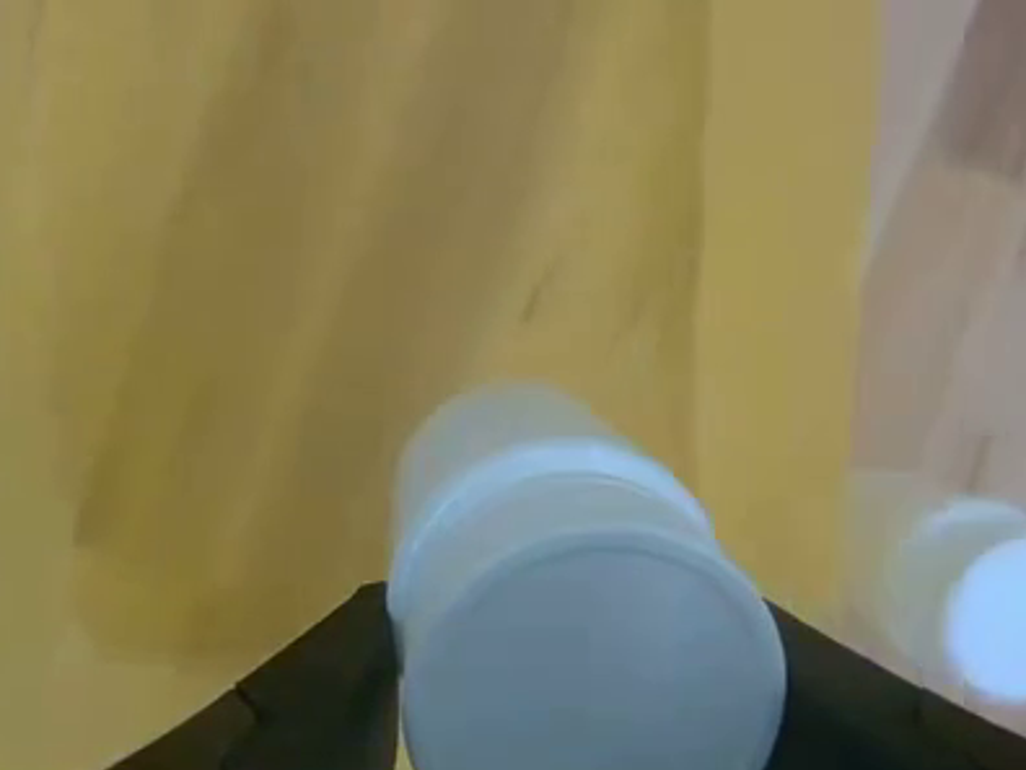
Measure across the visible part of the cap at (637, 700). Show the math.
True span ~ 3.6 cm
Edges: (402, 700), (781, 700)
Apparent span = 781 - 402 = 379 px
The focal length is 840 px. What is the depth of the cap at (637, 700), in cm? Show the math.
Distance = focal length * true span / apparent span = 840 * 3.6 / 379 = 8.0 cm
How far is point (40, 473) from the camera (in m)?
0.22
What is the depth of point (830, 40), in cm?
21.6
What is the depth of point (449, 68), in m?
0.21
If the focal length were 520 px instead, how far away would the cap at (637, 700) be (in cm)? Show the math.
Distance = focal length * true span / apparent span = 520 * 3.6 / 379 = 4.9 cm
